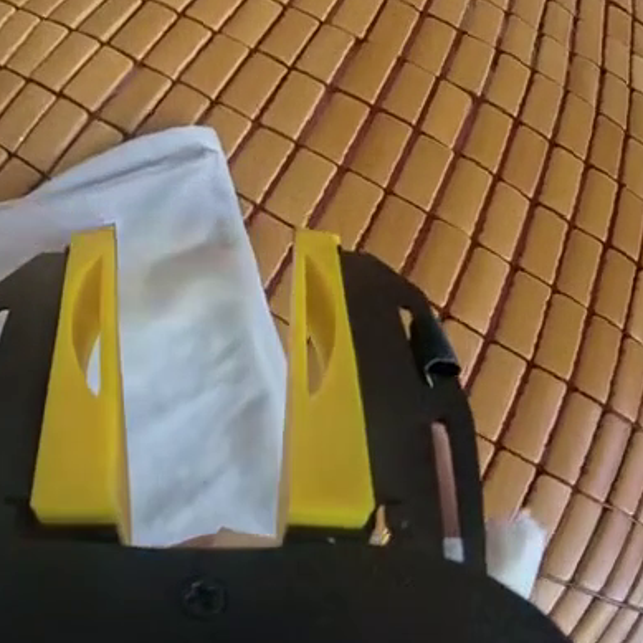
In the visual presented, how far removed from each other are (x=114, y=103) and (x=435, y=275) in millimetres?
183

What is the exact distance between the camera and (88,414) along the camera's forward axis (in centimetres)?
6.8

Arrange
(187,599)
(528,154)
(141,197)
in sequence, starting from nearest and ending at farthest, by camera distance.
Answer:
(187,599) < (141,197) < (528,154)

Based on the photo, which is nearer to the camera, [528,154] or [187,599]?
[187,599]

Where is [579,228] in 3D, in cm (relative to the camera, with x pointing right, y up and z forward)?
(14.4, 4.4, 23.9)

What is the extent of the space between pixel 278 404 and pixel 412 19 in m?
0.232

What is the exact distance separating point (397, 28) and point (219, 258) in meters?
0.176

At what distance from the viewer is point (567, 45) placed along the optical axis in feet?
0.862

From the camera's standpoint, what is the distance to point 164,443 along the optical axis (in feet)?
0.604

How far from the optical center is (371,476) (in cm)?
7.1

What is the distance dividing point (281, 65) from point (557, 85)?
0.575 feet

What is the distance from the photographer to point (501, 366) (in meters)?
0.218

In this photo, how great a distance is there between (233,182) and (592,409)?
0.212 metres

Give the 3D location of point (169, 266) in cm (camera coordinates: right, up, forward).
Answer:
(-6.7, 2.3, 19.6)

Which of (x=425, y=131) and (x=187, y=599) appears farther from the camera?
(x=425, y=131)

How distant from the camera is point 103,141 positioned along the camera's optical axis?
0.199 m

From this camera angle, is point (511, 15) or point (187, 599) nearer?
point (187, 599)

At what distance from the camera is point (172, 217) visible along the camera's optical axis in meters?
0.199

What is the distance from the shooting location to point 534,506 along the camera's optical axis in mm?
210

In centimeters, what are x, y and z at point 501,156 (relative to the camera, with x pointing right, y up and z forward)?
(10.2, 8.5, 23.9)

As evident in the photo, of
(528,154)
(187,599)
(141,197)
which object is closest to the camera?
(187,599)

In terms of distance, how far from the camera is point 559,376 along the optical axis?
22.2 centimetres

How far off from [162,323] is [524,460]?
0.586 ft
